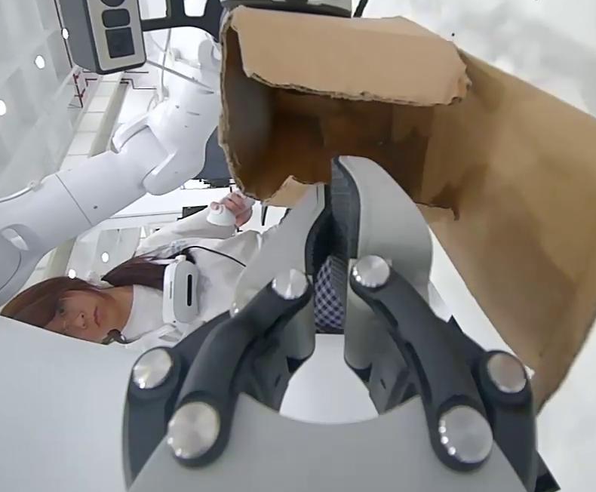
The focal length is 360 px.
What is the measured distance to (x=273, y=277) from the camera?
96 mm

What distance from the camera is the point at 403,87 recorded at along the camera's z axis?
0.109 m

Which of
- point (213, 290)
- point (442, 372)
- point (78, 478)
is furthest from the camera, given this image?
point (213, 290)

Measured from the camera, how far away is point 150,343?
949 mm

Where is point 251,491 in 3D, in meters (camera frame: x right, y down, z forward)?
(-0.007, 0.035, 0.057)

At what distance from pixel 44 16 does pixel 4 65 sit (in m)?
1.382

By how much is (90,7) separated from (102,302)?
2.783ft

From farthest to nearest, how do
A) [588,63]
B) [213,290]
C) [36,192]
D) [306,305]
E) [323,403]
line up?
1. [213,290]
2. [36,192]
3. [323,403]
4. [588,63]
5. [306,305]

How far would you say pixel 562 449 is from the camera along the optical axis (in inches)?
9.33

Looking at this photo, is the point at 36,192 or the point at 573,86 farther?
the point at 36,192

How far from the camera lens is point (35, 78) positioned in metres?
5.598

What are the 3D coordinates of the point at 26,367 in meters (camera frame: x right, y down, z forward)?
(-0.246, 0.109, 0.364)

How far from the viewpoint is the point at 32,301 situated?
0.861 metres

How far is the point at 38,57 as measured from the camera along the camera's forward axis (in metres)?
5.609

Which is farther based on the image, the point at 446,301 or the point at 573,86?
the point at 446,301

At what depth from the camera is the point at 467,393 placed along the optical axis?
0.063m

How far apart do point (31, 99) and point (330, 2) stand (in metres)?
7.112

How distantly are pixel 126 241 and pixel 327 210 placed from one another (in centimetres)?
621.9

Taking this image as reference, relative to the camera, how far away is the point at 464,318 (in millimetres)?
327

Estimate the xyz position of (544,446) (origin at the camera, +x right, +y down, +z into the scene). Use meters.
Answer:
(0.175, 0.146, 0.255)

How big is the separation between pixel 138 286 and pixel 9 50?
20.262 ft

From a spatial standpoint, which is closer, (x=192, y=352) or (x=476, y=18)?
(x=192, y=352)

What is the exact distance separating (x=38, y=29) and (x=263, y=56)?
24.984 feet
